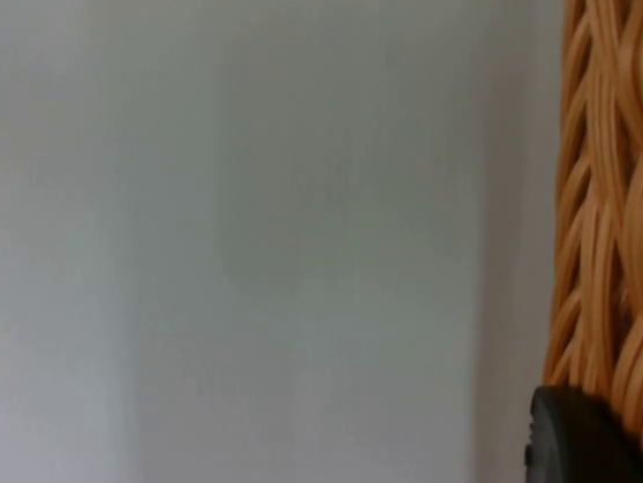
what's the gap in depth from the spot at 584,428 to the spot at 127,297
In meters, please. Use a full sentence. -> The front-to-back separation from the spot at 584,428 back to the spot at 127,297 is 0.063 metres.
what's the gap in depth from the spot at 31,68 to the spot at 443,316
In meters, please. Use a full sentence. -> The front-to-back separation from the spot at 31,68 back to the spot at 443,316 is 0.049 metres.
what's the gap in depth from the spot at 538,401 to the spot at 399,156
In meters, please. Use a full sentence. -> The front-to-back separation from the spot at 538,401 back to the spot at 399,156 is 0.070 metres.
